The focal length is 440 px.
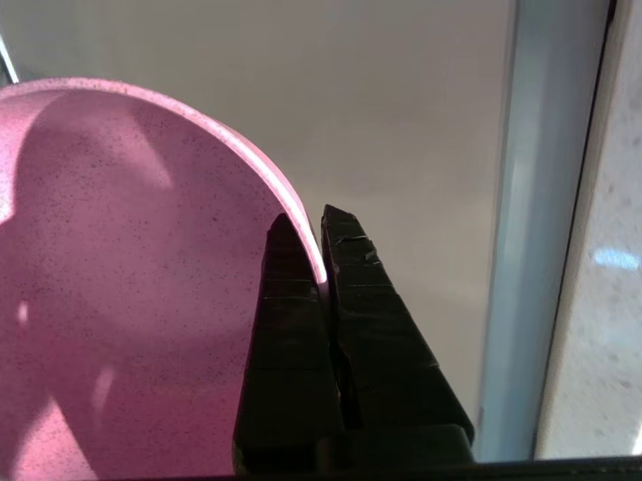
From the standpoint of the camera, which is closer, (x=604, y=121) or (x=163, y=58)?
(x=604, y=121)

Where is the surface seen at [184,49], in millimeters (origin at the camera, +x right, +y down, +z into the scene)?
(-85, -119, 263)

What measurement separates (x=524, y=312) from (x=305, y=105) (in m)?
0.169

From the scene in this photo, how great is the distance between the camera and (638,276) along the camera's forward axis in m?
0.197

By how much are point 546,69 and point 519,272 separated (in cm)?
10.1

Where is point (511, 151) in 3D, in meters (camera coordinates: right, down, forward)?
(0.087, -0.041, 0.211)

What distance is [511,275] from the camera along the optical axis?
24.1 cm

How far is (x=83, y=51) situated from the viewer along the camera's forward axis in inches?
11.45

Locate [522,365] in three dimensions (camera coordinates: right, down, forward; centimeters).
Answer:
(11.8, 7.4, 26.6)

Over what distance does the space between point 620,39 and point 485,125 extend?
0.066 metres

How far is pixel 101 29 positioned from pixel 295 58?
14.3 centimetres

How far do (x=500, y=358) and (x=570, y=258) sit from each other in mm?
85

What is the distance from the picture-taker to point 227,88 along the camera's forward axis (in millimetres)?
266

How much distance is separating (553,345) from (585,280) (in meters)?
0.051

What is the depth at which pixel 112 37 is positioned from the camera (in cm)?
27.7

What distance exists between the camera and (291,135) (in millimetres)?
265

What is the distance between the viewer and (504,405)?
28.7 centimetres

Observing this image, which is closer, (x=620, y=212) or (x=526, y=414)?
(x=620, y=212)

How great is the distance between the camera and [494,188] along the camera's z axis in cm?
23.5

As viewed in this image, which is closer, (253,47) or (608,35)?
(608,35)

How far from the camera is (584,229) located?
19.8 centimetres
